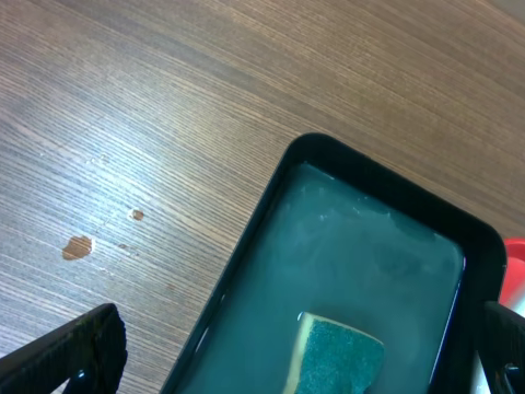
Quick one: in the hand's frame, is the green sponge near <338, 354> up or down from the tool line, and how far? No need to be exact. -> Shift 12 cm down.
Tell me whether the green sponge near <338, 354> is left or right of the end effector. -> The answer is right.
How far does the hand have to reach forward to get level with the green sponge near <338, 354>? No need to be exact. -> About 9 cm, forward only.
